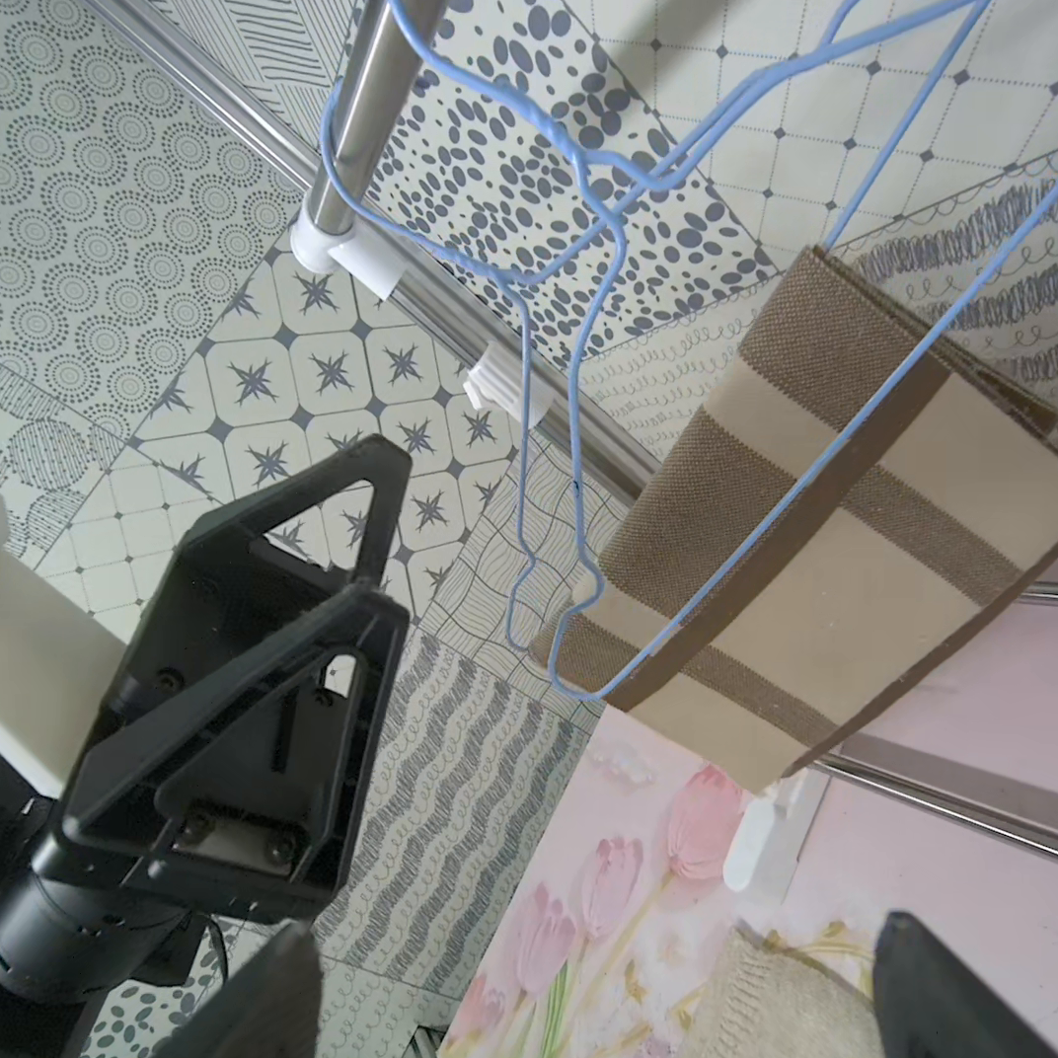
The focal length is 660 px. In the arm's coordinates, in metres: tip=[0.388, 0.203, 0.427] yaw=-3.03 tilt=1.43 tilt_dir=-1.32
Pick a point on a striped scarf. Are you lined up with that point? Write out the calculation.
Striped scarf: pixel (882, 573)
Spot straight below the gripper: below the picture
Error right in the picture ≈ 0.019 m
Error up in the picture ≈ 0.276 m
Picture right, in the arm's axes = (cos(yaw), sin(yaw)) = (cos(-3.03), sin(-3.03)) = (-0.994, -0.111)
Picture up, in the arm's axes = (-sin(yaw), cos(yaw)) = (0.111, -0.994)
Move = error right · picture right + error up · picture up = 0.019 · (-0.994, -0.111) + 0.276 · (0.111, -0.994) = (0.012, -0.276) m
New position = tip + move = (0.388, 0.203) + (0.012, -0.276) = (0.400, -0.073) m
Length of the move = √(0.012² + (-0.276)²) = 0.276 m
Lined up (within 0.02 m)? 0.276 ≥ 0.02, so no
